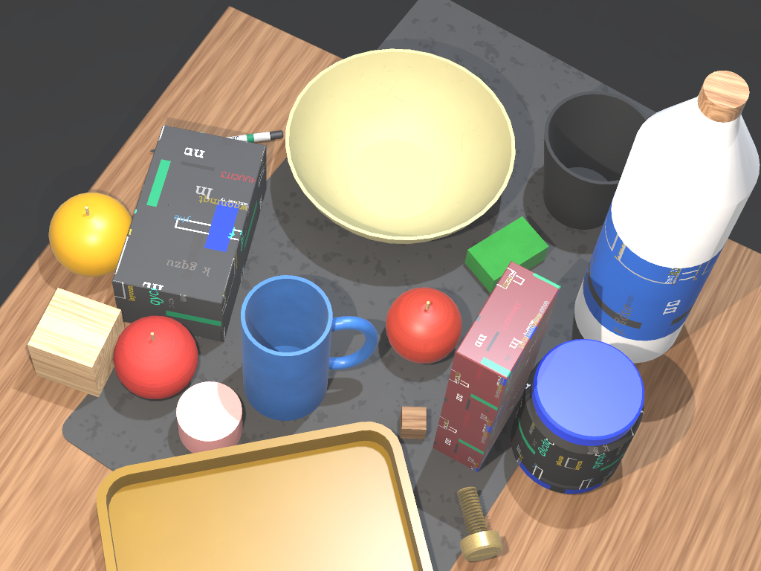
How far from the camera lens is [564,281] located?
49.66 inches

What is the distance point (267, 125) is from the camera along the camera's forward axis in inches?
51.97

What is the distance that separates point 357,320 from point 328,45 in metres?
1.082

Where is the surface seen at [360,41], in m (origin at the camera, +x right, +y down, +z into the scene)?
(-0.028, -0.345, 2.146)

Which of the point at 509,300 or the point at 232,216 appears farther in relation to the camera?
the point at 232,216

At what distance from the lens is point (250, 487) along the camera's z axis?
3.781 ft

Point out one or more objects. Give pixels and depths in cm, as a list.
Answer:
- cup (588, 152): 129.7 cm

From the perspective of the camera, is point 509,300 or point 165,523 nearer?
point 509,300

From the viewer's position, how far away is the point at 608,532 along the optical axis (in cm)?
115.7

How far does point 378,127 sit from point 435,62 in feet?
0.248

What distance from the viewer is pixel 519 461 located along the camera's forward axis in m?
1.168

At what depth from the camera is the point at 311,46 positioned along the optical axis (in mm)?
1365

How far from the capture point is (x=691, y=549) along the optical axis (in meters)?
1.155

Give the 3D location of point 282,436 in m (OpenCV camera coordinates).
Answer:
(-0.074, 0.115, 1.152)

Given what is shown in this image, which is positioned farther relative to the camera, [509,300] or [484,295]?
[484,295]

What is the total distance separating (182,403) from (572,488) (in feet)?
0.996

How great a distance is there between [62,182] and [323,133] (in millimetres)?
802

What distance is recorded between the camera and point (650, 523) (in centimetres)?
116.3
